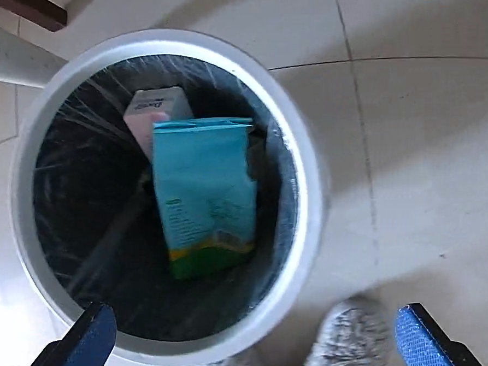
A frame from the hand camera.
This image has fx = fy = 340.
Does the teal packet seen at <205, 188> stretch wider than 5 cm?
yes
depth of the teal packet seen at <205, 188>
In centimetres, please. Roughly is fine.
29
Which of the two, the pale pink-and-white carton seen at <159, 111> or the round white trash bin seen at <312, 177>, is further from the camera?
pale pink-and-white carton
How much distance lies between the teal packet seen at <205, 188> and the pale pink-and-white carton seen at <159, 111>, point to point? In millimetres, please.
76
